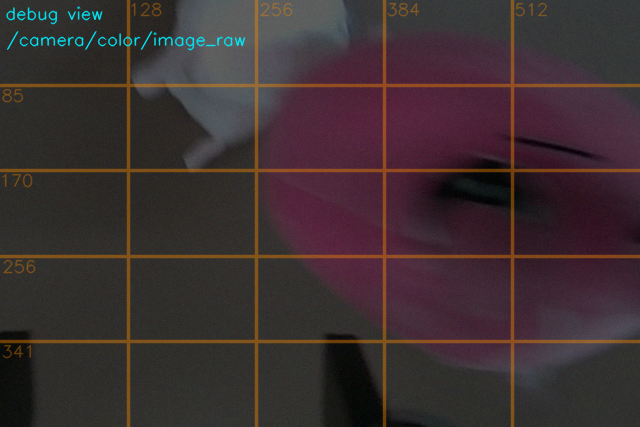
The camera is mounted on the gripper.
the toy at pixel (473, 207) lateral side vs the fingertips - right
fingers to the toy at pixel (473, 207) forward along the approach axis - 163 mm
